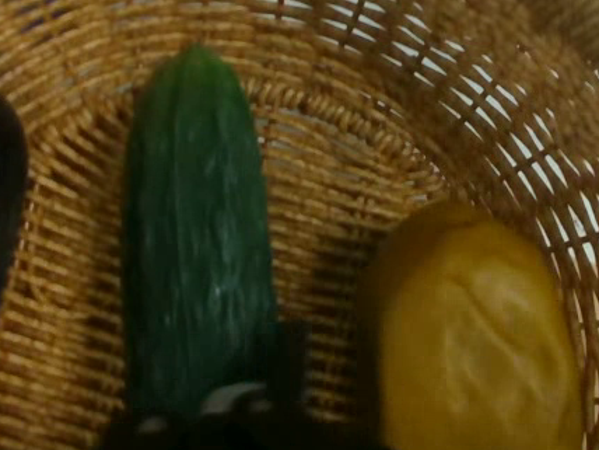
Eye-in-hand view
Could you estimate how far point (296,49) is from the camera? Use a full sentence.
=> From the viewpoint of this photo, point (296,49) is 22.9 cm away.
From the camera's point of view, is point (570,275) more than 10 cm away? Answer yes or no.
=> yes
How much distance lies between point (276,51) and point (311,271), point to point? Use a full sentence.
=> The distance separating point (276,51) and point (311,271) is roughly 6.1 cm.
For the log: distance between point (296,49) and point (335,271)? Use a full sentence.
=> The segment joining point (296,49) and point (335,271) has a length of 6.1 cm.
